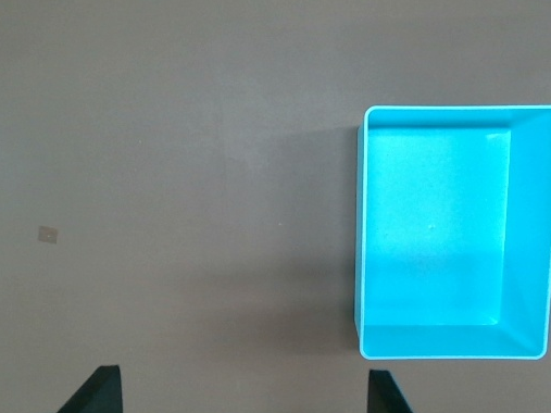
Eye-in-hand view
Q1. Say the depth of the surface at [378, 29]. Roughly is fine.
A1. About 60 cm

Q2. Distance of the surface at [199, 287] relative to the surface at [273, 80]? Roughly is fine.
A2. About 32 cm

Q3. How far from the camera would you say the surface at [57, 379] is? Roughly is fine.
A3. About 64 cm

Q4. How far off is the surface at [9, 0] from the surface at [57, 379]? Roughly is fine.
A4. About 57 cm

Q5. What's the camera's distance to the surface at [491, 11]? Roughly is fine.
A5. About 60 cm

